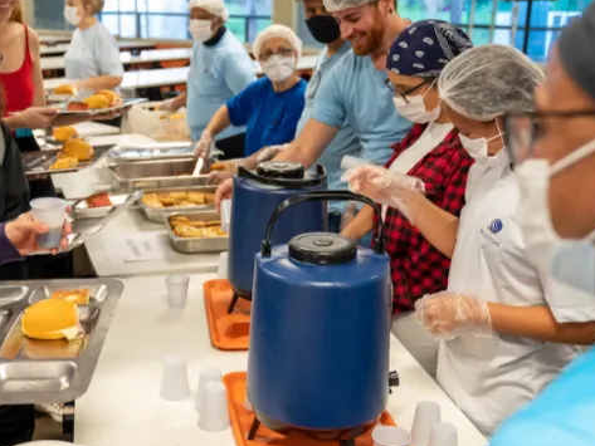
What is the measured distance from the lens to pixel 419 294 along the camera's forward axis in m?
2.18

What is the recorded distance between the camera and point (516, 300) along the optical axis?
1711 mm

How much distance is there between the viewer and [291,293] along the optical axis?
1.30 metres

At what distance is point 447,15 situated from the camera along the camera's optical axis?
8.62 metres

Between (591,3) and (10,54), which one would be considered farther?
(10,54)

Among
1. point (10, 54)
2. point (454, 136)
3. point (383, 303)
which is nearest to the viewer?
point (383, 303)

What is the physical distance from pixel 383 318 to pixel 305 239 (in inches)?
8.0

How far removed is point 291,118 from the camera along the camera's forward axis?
3.68 meters

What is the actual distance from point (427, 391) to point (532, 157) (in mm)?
1145

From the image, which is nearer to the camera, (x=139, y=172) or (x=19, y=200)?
(x=19, y=200)

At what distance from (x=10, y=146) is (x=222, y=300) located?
844 millimetres

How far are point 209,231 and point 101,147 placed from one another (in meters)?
1.74

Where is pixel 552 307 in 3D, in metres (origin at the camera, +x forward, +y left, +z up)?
(1.62, -0.52, -0.17)

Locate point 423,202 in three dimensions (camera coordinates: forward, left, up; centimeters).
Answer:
(201, -32, 5)

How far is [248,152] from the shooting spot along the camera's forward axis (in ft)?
12.8

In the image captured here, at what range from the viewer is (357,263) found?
139 cm

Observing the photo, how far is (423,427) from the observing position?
5.07ft

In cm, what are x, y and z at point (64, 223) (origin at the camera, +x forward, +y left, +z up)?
(184, 57, 0)

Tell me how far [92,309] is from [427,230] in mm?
878

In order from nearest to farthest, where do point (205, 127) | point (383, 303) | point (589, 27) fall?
point (589, 27) → point (383, 303) → point (205, 127)

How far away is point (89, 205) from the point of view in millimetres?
2840

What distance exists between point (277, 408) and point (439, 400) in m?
0.53

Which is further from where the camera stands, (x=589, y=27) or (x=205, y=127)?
(x=205, y=127)
